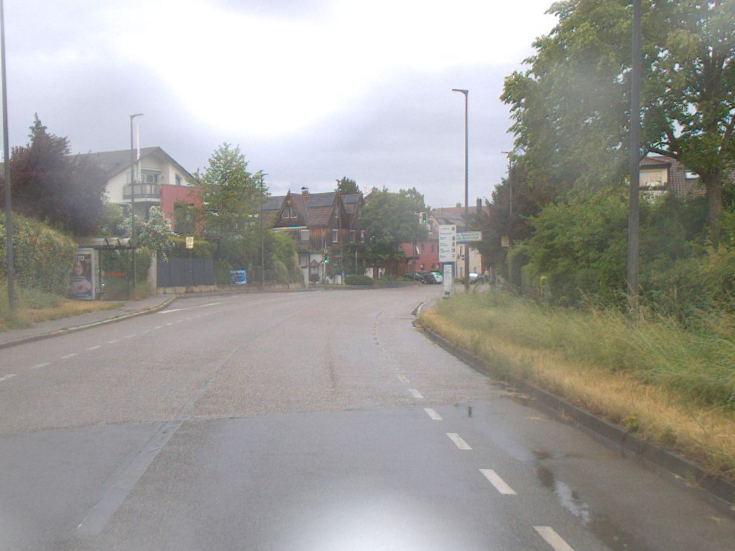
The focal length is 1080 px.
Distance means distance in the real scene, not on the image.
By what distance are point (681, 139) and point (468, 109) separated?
15.4 m

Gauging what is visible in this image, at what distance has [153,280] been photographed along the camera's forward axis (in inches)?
2268

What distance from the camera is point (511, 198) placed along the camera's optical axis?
213 ft

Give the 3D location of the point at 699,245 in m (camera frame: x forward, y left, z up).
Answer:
(24.91, -7.53, 0.65)

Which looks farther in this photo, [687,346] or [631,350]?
[631,350]

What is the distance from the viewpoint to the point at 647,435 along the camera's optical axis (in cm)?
973

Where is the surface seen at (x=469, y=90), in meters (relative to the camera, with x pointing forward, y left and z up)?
(41.67, -3.91, 6.77)

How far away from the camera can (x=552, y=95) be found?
83.8ft

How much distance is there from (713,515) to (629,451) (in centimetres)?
272

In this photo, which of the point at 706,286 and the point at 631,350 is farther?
the point at 706,286

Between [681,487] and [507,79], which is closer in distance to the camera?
[681,487]

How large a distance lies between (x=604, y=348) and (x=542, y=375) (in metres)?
1.12

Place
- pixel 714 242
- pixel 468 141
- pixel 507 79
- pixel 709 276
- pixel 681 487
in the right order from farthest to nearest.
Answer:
pixel 468 141
pixel 507 79
pixel 714 242
pixel 709 276
pixel 681 487

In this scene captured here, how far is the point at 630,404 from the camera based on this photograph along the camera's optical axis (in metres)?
10.5

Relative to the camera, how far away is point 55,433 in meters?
10.0

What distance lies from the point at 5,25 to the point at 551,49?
1332 cm

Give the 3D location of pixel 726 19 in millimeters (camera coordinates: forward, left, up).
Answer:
(23367, -7634, 5215)

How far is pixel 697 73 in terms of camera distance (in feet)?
86.1

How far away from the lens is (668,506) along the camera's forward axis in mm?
7455

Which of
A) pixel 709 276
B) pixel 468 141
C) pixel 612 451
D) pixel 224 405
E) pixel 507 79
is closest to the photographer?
pixel 612 451

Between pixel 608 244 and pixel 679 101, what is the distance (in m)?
5.64

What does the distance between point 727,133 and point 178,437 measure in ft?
66.4

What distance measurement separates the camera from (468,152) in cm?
4159
